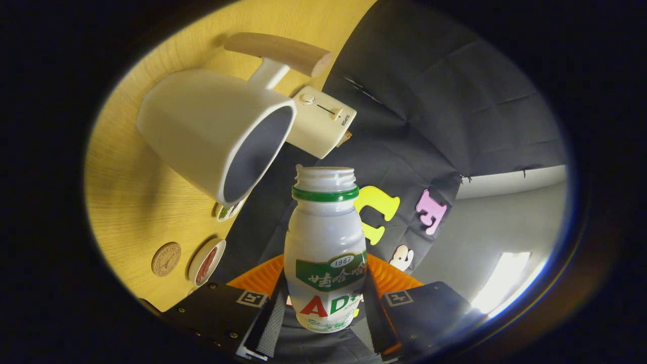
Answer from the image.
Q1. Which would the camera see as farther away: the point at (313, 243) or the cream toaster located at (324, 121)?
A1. That's the cream toaster located at (324, 121).

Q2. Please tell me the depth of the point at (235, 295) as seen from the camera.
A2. Roughly 6.1 cm.

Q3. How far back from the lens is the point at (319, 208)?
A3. Depth: 8.7 cm.

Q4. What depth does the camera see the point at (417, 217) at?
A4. Close to 92.0 cm.

